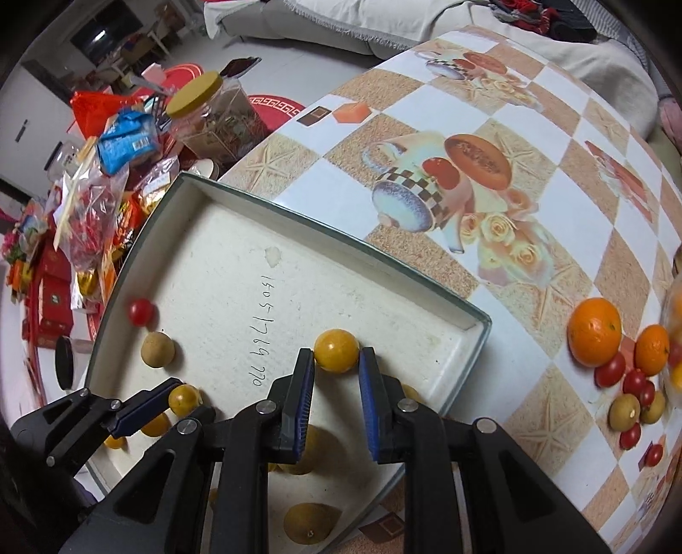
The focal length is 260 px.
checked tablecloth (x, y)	<426, 128>
